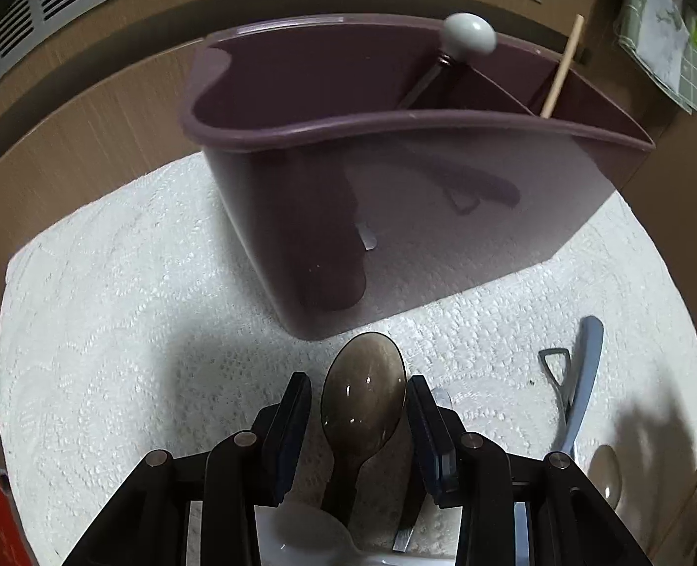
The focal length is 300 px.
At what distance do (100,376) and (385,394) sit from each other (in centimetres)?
14.2

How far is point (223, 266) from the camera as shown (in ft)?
0.48

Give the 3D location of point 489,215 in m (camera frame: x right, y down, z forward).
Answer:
(0.042, -0.021, 0.083)

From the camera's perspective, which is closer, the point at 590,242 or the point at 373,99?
the point at 373,99

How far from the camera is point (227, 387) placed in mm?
118

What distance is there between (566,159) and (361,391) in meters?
0.10

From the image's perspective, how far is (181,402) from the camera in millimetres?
112

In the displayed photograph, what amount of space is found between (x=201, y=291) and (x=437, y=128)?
5.17 inches

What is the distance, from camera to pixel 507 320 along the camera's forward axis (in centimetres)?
14.2

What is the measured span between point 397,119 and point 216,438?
0.419 ft

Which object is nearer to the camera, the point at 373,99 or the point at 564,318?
the point at 373,99

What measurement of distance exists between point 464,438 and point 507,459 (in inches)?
0.57

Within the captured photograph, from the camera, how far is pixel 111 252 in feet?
0.48

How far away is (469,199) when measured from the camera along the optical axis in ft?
0.23

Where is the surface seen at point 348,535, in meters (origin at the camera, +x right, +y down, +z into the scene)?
(-0.001, 0.097, 0.088)

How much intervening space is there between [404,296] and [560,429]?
10.9 cm

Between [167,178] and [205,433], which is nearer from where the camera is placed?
[205,433]

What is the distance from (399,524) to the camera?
0.307ft

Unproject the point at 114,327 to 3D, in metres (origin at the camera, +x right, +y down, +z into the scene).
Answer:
(-0.125, 0.021, 0.125)

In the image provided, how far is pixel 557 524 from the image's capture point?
0.04m

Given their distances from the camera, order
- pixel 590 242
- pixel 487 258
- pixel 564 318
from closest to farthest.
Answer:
pixel 487 258 → pixel 564 318 → pixel 590 242

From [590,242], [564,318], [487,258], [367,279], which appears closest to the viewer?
[367,279]

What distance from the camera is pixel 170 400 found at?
4.41 inches
